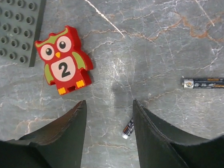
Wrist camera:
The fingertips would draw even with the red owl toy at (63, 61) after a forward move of 2.4 in.
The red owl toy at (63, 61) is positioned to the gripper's left.
